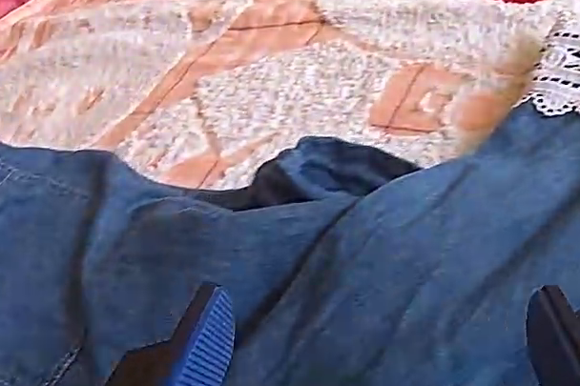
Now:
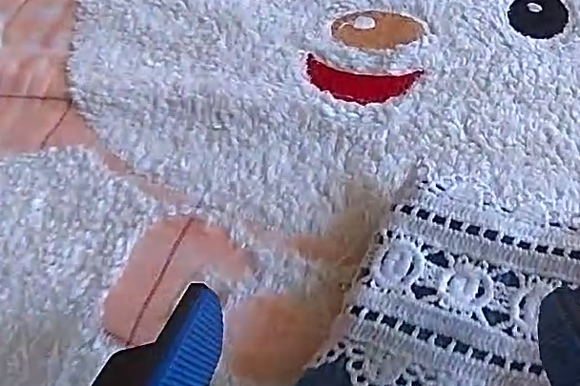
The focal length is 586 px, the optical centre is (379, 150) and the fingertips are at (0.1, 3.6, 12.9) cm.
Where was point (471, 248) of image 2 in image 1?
out of view
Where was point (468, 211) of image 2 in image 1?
out of view
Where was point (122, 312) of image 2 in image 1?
[382, 112]
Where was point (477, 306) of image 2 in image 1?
out of view
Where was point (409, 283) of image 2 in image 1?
[563, 64]
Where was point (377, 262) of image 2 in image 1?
[544, 58]
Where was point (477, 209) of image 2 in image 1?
out of view
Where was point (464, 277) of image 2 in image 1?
out of view
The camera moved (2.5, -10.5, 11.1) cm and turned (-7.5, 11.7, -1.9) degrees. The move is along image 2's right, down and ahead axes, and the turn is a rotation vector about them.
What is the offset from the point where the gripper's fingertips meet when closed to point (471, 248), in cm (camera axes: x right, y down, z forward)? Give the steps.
Match in image 1: out of view, so can't triangulate
Depth by eye ≈ 15.1 cm
Right of the camera = (x − centre x) × depth ÷ focal length = (471 − 379) × 15.1 ÷ 586 = 2.4 cm
Down from the camera = (y − centre y) × depth ÷ focal length = (248 − 150) × 15.1 ÷ 586 = 2.5 cm
Offset = (right, down, depth) − fingertips = (2.4, 2.5, 15.1) − (0.1, 3.6, 12.9) = (2.3, -1.1, 2.2) cm
If I closed now, would that point be between the fingertips? no
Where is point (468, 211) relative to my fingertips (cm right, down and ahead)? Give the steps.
Match in image 1: out of view, so can't triangulate
Depth by eye ≈ 15.6 cm
Right of the camera = (x − centre x) × depth ÷ focal length = (468 − 379) × 15.6 ÷ 586 = 2.4 cm
Down from the camera = (y − centre y) × depth ÷ focal length = (211 − 150) × 15.6 ÷ 586 = 1.6 cm
Offset = (right, down, depth) − fingertips = (2.4, 1.6, 15.6) − (0.1, 3.6, 12.9) = (2.3, -2.0, 2.7) cm
If I closed now, would that point be between the fingertips? no
